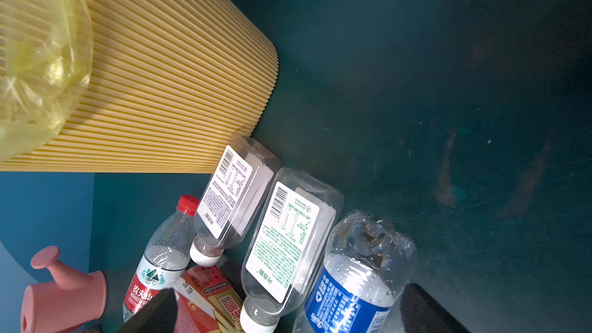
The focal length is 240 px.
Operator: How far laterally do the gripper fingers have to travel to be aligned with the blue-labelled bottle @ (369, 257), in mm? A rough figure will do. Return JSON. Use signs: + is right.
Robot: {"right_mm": 64}
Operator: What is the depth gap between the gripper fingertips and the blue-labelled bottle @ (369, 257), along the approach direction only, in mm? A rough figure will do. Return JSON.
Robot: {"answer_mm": 59}
